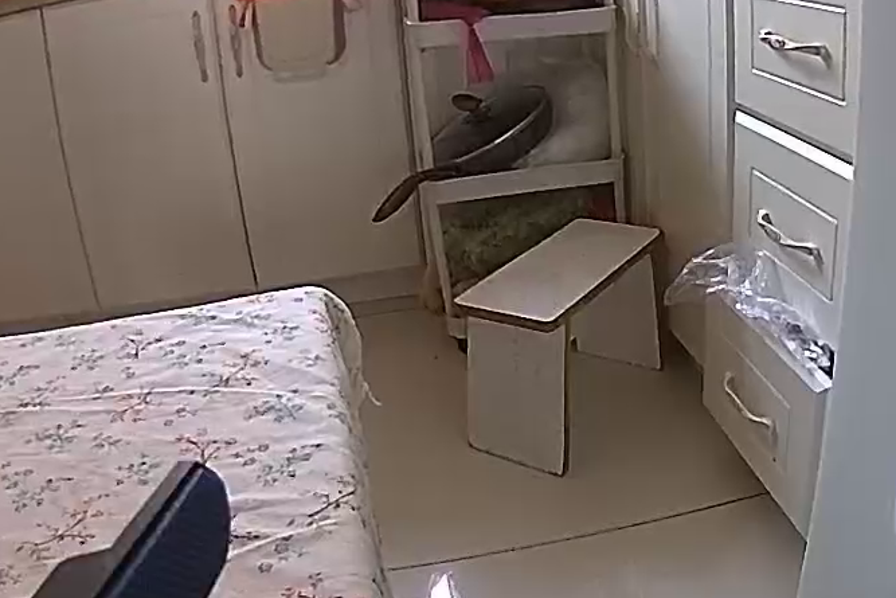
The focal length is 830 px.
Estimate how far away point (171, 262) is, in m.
1.609
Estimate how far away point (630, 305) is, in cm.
142.6
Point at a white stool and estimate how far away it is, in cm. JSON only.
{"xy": [582, 286], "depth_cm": 120.3}
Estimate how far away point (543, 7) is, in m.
1.381
